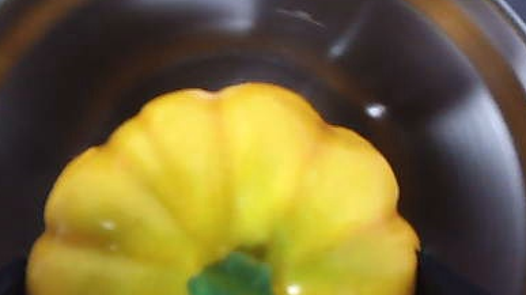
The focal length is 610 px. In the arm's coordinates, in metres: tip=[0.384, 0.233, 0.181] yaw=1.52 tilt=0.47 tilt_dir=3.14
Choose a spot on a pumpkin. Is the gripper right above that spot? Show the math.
Pumpkin: at (227, 264)
Spot straight below the gripper: (223, 277)
Gap right in the picture ~ 0.000 m
Gap up in the picture ~ 0.006 m
Picture right, in the arm's axes = (cos(yaw), sin(yaw)) = (cos(1.52), sin(1.52)) = (0.051, 0.999)
Picture up, in the arm's axes = (-sin(yaw), cos(yaw)) = (-0.999, 0.051)
Move = gap right * picture right + gap up * picture up = 0.000 * (0.051, 0.999) + 0.006 * (-0.999, 0.051) = (-0.006, 0.000) m
New position = tip + move = (0.384, 0.233) + (-0.006, 0.000) = (0.378, 0.233) m
Length of the move = sqrt((-0.006)**2 + 0.000**2) = 0.006 m
Lined up (within 0.02 m)? 0.006 < 0.02, so yes
